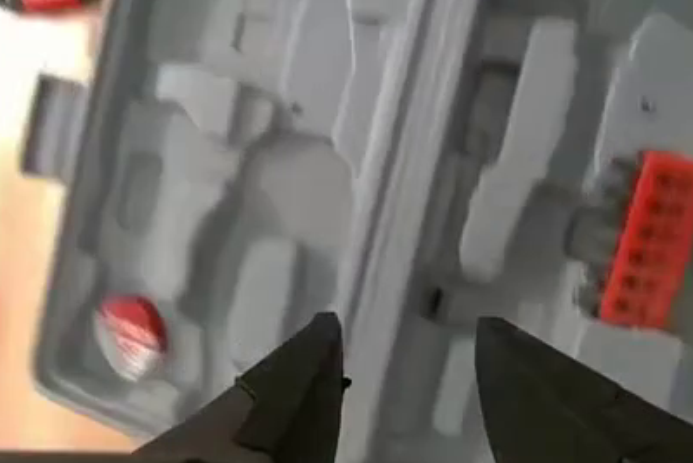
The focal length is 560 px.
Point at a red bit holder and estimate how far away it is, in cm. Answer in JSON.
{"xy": [666, 217], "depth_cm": 15.5}
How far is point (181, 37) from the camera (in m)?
0.216
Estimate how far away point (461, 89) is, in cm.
17.2
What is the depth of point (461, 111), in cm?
17.5
